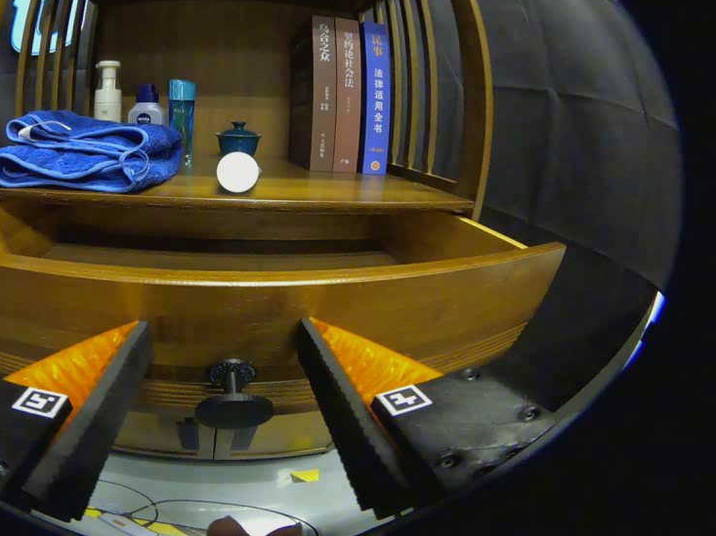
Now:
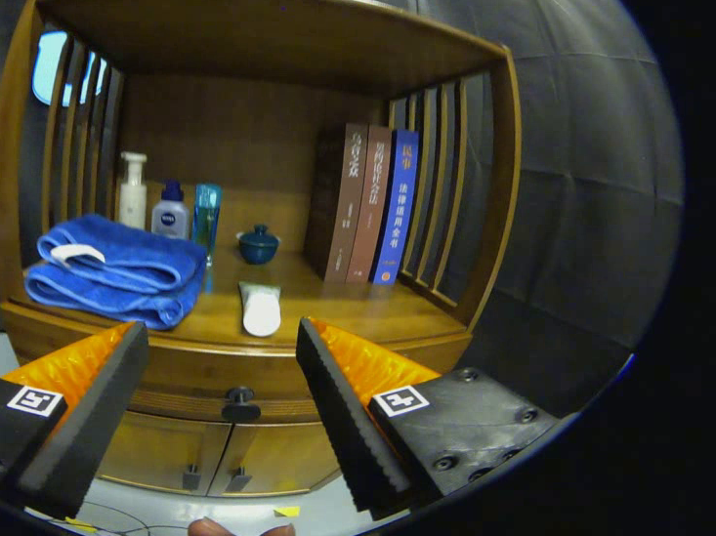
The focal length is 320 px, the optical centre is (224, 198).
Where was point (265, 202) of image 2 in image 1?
[243, 106]
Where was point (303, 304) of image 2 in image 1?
[289, 181]
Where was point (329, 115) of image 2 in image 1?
[299, 23]
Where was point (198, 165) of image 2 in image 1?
[173, 78]
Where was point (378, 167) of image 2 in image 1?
[349, 53]
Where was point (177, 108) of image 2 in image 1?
[149, 29]
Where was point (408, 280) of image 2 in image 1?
[400, 170]
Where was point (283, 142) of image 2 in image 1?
[256, 51]
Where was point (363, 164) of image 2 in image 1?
[334, 50]
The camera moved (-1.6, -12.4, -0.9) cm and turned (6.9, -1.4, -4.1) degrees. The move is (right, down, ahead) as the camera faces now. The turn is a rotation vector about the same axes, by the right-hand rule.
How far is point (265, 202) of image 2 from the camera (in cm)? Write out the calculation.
In image 1: (243, 106)
Lens distortion: too large to triangulate
Depth by eye ≈ 60.0 cm
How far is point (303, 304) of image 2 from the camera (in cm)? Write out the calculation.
In image 1: (289, 181)
Lens distortion: too large to triangulate
Depth by eye ≈ 36.9 cm
